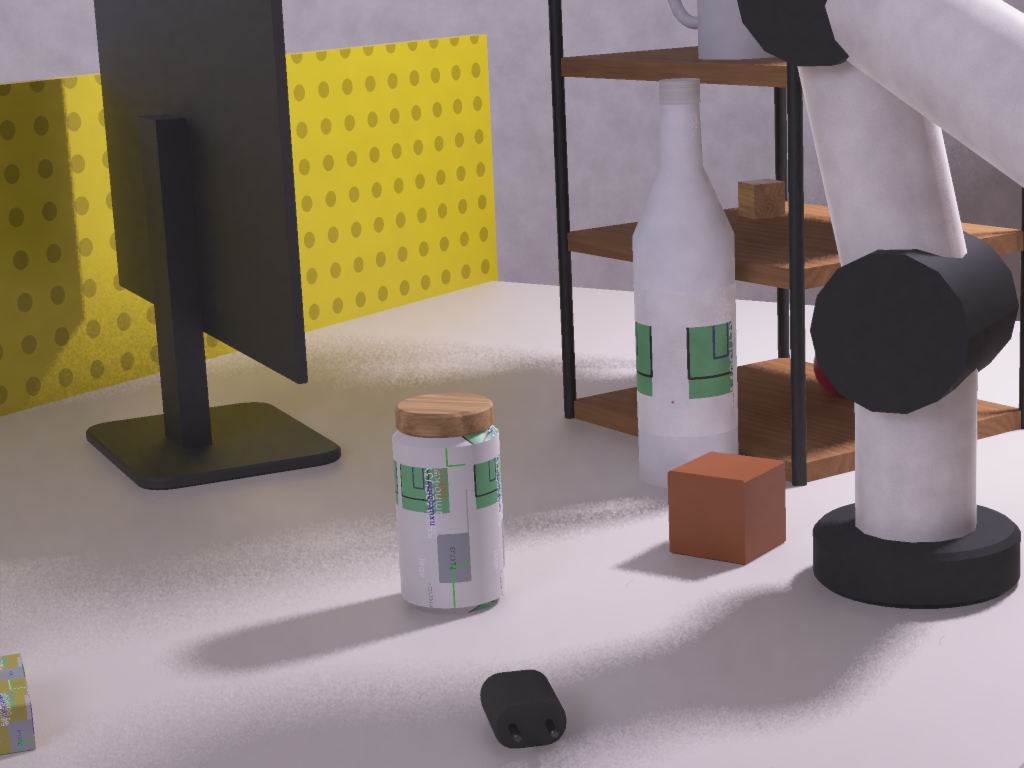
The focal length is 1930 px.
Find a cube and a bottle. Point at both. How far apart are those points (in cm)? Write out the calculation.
Cube: pixel (727, 507), depth ≈ 126.0 cm
Bottle: pixel (683, 301), depth ≈ 141.4 cm
Difference across the image ≈ 14.2 cm
Depth difference = 141.4 - 126.0 = 15.4 cm
Distance = √(difference across the image² + depth difference²) = √(14.2² + 15.4²) = 20.9 cm
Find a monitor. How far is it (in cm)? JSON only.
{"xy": [205, 230], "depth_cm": 153.9}
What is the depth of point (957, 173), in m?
4.020
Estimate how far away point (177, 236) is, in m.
1.556
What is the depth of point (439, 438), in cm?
116.9
